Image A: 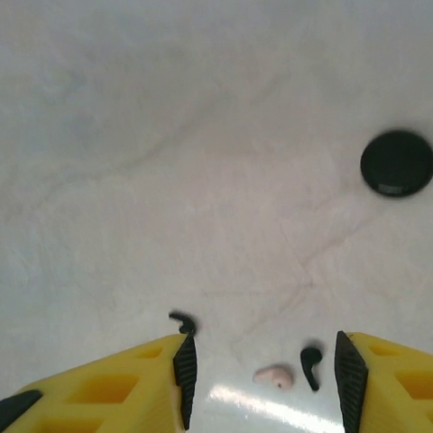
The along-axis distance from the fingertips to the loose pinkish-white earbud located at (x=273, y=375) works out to 128mm.
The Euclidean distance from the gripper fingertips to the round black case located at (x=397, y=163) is 187mm.
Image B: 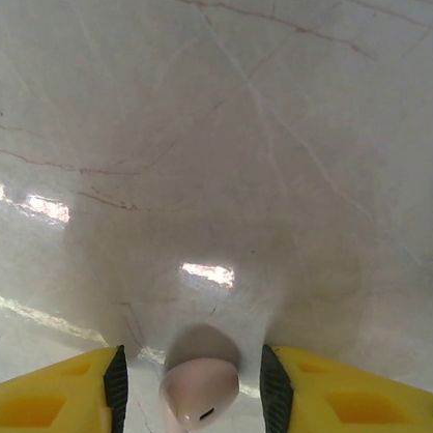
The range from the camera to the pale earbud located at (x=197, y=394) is 87mm.
